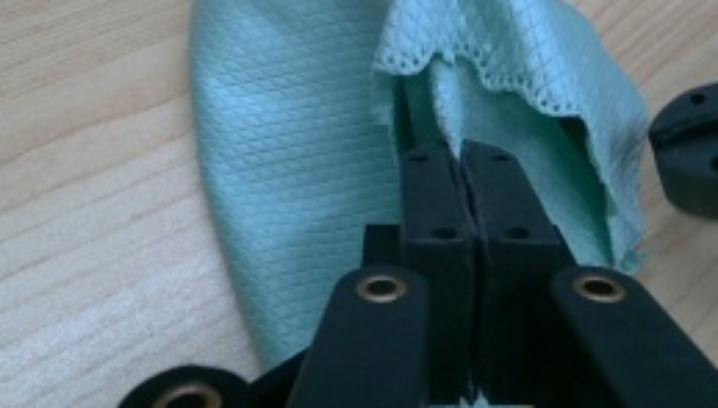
Q1. is the spot at (231, 184) further away than 2.5 inches from cam
A1. Yes

Q2. What is the distance between the camera and the spot at (159, 315) in inches? No need to be exact.
A2. Roughly 5 inches

Q3. Which of the spot at (450, 220) and the spot at (309, 176) is the camera farther from?
A3. The spot at (309, 176)

Q4. Find the distance between the spot at (4, 376) and the spot at (231, 184). Measure in inches. No need to be exact.
A4. Roughly 2 inches

Q5. How far is the spot at (530, 351) to the spot at (159, 315) in inches? No need to be exact.
A5. Roughly 3 inches

Q6. Please tell me whether the spot at (4, 376) or the spot at (530, 351) is farther from the camera.
A6. The spot at (4, 376)

